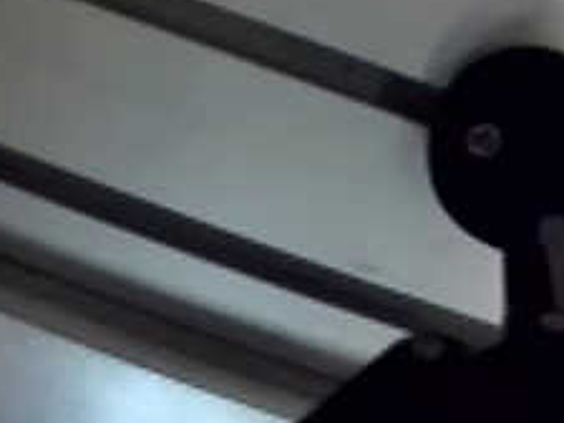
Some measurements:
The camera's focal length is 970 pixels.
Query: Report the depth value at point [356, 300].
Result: Approximately 234 millimeters
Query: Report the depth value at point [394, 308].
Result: Approximately 234 millimeters
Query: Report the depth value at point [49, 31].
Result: Approximately 217 millimeters
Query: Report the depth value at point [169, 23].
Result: Approximately 216 millimeters
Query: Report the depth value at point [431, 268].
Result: Approximately 224 millimeters
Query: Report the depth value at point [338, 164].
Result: Approximately 219 millimeters
